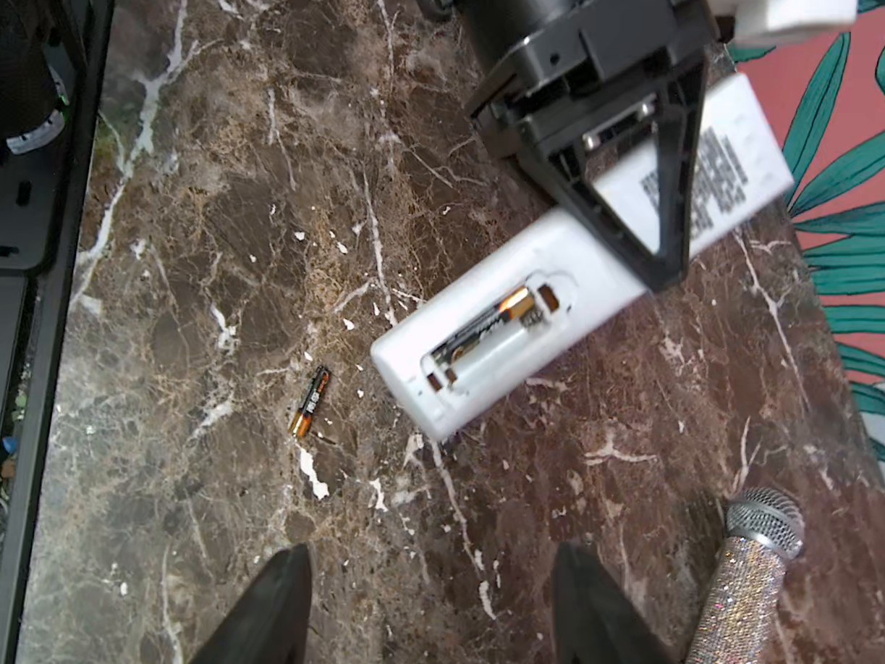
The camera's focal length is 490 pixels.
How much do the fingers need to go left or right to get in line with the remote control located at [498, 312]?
1.2 inches to the right.
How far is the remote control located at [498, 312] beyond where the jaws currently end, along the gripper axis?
Looks like 4.4 inches.
